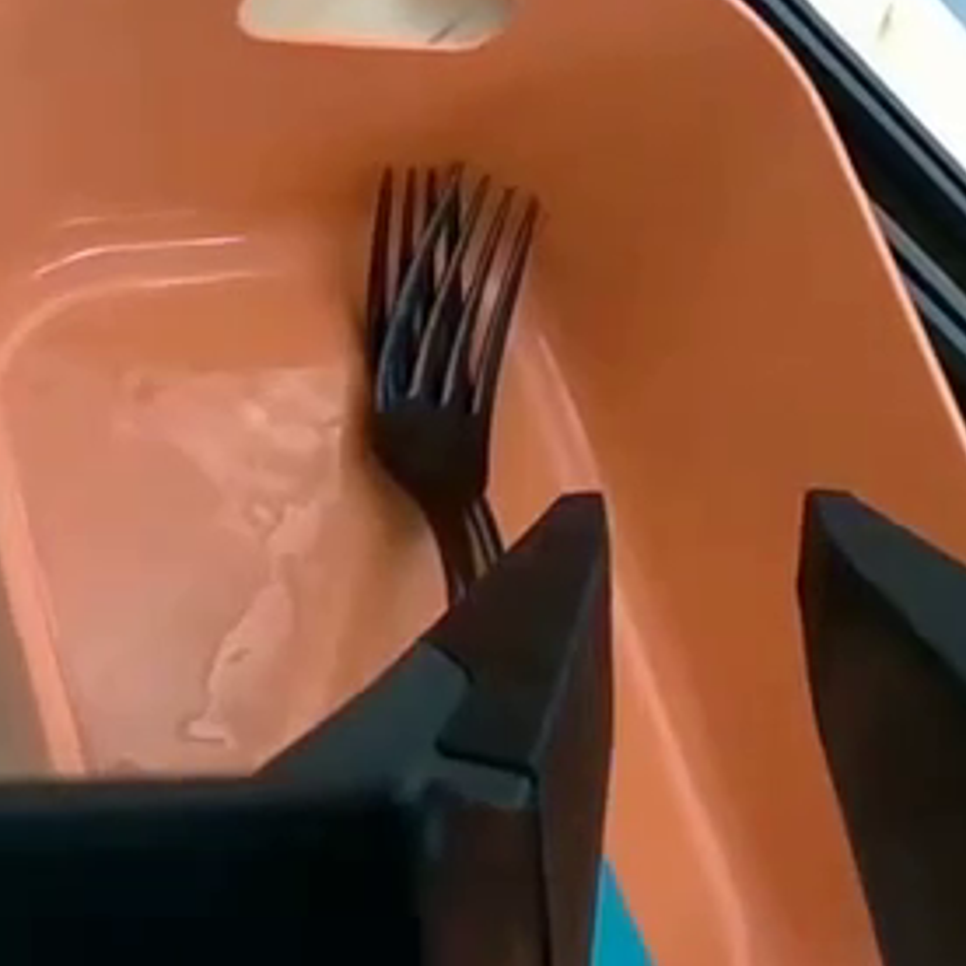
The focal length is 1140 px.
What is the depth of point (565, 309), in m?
0.232
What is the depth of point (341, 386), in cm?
20.8
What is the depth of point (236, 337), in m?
0.199
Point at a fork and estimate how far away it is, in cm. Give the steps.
Pixel: (442, 299)
Opposite edges: (371, 375), (496, 389)
Apparent size = sqrt((496 - 371)**2 + (389 - 375)**2) = 126 px
Real size ~ 2.4 cm
Depth = focal length * real size / apparent size = 1140 * 2.4 / 126 = 21.7 cm
